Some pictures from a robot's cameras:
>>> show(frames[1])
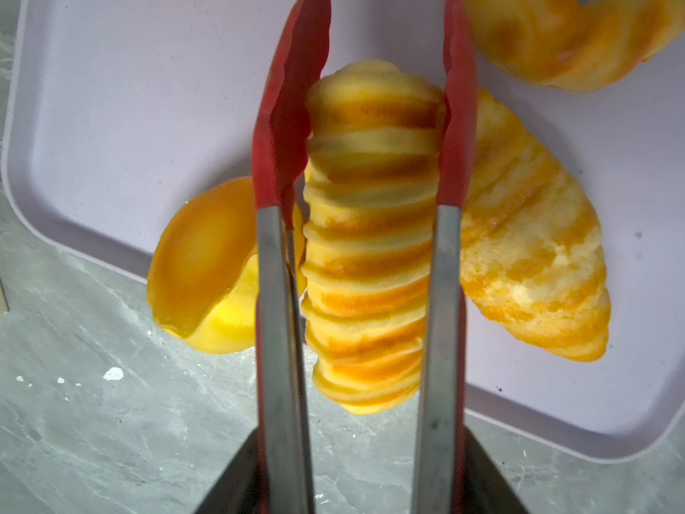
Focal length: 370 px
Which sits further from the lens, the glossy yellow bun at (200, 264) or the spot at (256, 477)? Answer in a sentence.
The glossy yellow bun at (200, 264) is further.
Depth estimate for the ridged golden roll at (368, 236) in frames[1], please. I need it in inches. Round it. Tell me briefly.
Around 5 in.
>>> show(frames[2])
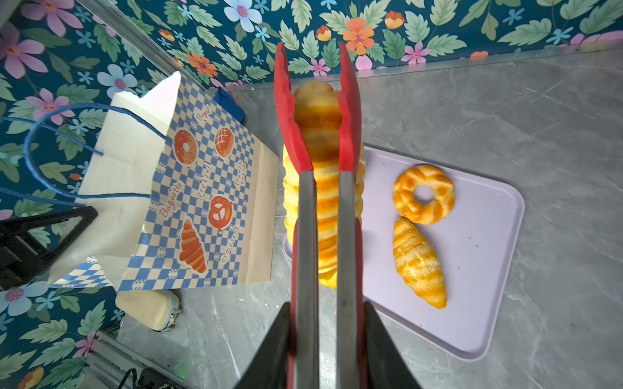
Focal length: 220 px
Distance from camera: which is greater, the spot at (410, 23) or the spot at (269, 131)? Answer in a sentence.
The spot at (269, 131) sits farther back.
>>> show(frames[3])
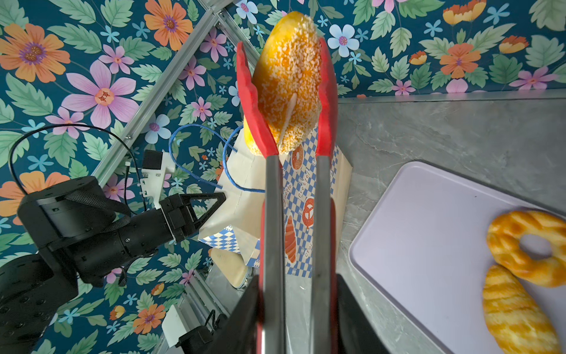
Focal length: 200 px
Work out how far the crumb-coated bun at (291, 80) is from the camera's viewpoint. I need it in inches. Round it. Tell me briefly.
5 in or so.
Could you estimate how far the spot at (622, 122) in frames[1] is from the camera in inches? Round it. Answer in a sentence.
It's roughly 7 in from the lens.
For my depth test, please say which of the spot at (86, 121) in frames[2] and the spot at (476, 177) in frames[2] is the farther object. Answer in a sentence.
The spot at (86, 121) in frames[2] is the more distant one.
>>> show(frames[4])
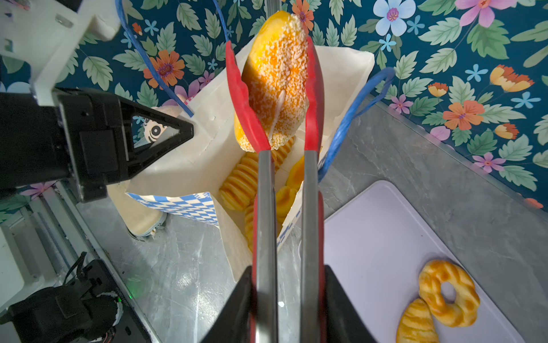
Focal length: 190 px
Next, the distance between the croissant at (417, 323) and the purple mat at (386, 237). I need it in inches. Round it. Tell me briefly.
approx 6 in
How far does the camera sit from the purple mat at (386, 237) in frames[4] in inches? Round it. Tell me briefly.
Roughly 16 in from the viewpoint.
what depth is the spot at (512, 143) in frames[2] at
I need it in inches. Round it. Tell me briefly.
Close to 15 in.
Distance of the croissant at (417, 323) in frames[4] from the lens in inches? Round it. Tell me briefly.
Maybe 13 in.
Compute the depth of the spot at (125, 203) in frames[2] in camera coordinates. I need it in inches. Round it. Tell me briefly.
Looks like 14 in.
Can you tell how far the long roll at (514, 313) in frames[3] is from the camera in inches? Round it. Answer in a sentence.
The depth is 11 in.
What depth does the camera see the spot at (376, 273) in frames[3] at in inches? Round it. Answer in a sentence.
It's 16 in away.
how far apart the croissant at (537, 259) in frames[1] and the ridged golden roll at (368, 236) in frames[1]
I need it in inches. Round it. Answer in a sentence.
My estimate is 3 in.
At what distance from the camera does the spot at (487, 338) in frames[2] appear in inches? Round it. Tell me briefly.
Somewhere near 12 in.
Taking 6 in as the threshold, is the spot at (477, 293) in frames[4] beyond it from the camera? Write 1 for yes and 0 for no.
1
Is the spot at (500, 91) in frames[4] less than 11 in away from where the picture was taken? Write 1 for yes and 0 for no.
0
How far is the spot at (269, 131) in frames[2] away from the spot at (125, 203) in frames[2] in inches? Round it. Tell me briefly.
About 13 in apart.
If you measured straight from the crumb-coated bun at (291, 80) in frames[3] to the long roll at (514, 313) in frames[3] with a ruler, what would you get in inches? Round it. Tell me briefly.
approx 16 in
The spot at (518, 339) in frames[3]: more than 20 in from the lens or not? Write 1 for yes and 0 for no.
0
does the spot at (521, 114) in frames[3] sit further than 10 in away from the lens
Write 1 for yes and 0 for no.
1
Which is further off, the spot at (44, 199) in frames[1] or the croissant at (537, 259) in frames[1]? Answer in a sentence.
I think the spot at (44, 199) in frames[1].
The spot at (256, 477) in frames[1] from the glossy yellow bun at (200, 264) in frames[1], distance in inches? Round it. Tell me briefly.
Roughly 4 in.
